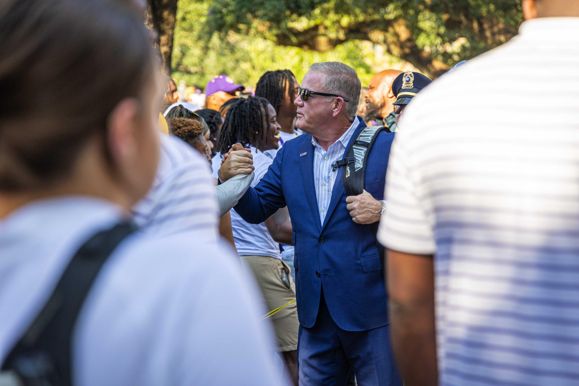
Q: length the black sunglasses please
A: ~0.6 feet
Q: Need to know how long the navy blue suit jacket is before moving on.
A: ~2.2 feet
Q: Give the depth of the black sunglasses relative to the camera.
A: ~9.5 feet
